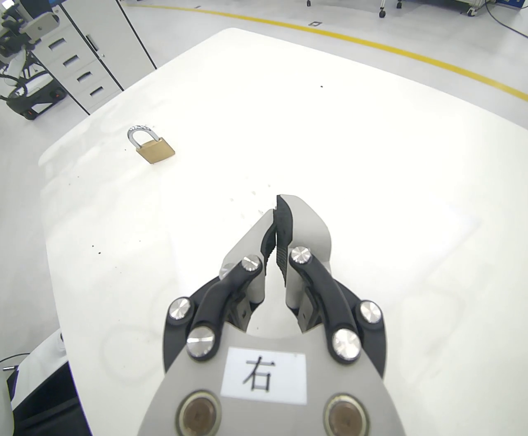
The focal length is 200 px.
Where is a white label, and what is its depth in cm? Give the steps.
Location: (253, 374)
Endpoints: (224, 372), (306, 379)
Size in the image = √((306 - 224)² + (379 - 372)²) = 82 px
Physical size ≈ 2.2 cm
Depth = focal length · physical size / size in the image = 200 · 2.2 / 82 = 5.4 cm
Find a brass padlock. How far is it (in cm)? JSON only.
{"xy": [154, 150], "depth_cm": 29.7}
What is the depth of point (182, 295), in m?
0.205
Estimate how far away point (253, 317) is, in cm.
17.9
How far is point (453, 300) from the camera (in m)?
0.151
